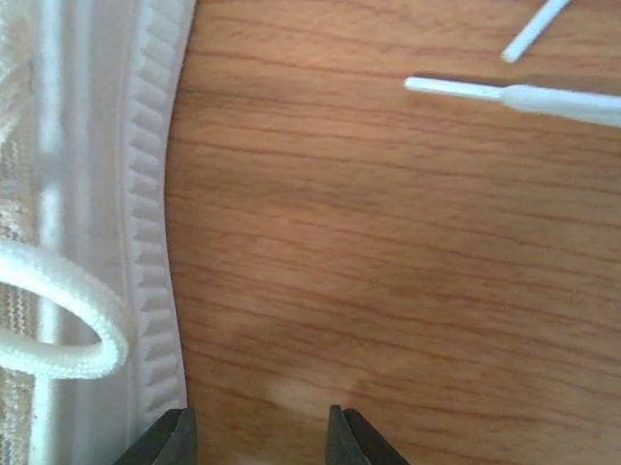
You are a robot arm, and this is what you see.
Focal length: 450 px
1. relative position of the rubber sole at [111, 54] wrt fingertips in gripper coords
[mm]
Left 31 millimeters, up 73 millimeters and forward 30 millimeters.
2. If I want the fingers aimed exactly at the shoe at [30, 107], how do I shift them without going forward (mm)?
Left 42 millimeters and up 64 millimeters.
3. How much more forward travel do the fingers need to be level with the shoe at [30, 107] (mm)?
12 millimeters.
